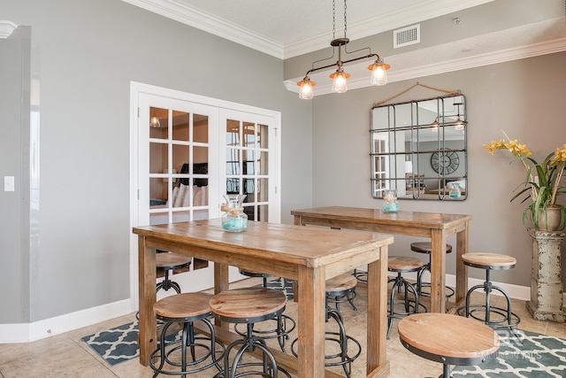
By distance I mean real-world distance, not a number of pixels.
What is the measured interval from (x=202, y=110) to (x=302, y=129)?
171 cm

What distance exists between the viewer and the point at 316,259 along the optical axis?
4.86 ft

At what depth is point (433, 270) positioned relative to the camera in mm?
2779

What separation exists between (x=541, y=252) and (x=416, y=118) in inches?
76.7

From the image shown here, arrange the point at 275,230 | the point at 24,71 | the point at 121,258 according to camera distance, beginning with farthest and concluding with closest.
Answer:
the point at 121,258 → the point at 24,71 → the point at 275,230

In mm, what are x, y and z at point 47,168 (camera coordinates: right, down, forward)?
(-1837, -159, 2775)

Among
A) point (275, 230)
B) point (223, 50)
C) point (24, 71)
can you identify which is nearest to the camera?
point (275, 230)

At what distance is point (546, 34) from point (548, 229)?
1754mm

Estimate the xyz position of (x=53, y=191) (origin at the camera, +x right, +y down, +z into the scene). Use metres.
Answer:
(-1.81, 0.02, 2.81)

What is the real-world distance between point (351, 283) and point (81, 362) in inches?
73.3

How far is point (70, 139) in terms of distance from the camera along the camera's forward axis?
290 cm

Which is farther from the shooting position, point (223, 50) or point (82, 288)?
point (223, 50)

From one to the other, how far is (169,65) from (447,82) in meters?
3.04

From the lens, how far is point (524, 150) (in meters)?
3.25

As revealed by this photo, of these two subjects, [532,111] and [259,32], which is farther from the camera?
[259,32]

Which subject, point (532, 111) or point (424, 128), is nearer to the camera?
point (532, 111)

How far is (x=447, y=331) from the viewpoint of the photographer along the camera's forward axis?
5.05ft

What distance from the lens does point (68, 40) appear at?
9.46 feet

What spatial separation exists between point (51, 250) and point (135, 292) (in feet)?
2.72

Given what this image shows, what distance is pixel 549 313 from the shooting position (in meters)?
2.99

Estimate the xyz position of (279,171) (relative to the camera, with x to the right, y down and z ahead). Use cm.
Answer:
(-5, -24, 477)

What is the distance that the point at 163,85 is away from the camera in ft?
11.5

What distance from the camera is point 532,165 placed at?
3.51 m
